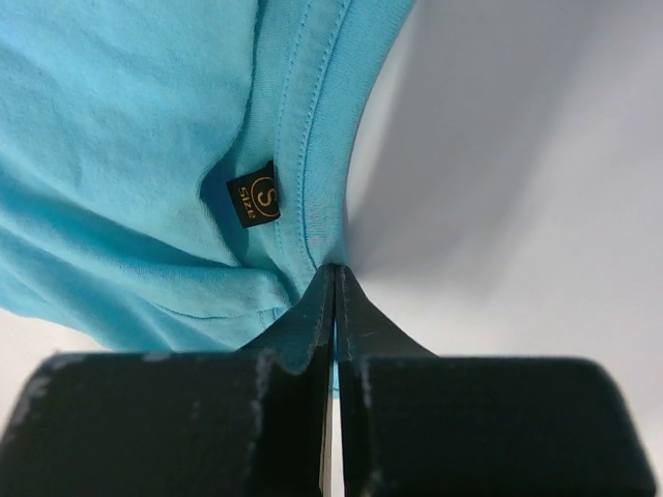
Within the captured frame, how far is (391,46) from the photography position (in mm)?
104

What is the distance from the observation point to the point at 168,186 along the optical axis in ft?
0.373

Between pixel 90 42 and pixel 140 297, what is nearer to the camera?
pixel 90 42

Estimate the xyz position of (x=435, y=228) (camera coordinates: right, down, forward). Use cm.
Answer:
(2.3, 0.1, 13.3)

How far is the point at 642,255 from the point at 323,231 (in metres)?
0.097

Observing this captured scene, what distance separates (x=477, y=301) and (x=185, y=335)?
120mm

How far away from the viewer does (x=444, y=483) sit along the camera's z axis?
0.025 m

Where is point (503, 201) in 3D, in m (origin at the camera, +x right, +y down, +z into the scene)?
(0.042, -0.007, 0.124)

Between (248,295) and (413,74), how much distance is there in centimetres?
9.4

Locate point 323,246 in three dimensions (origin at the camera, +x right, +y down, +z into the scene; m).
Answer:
(-0.014, 0.007, 0.136)

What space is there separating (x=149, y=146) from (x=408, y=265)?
9.2 centimetres

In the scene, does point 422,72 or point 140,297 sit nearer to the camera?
point 422,72

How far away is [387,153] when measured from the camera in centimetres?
12.3

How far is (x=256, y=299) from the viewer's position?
148 mm

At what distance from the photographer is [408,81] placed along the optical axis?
0.111m

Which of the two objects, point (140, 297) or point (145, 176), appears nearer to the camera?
point (145, 176)

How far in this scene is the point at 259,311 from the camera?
0.151 metres

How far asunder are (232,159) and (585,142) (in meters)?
0.099

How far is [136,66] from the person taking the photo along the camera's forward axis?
0.342ft

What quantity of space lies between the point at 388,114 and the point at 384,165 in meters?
0.016

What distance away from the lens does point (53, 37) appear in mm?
102
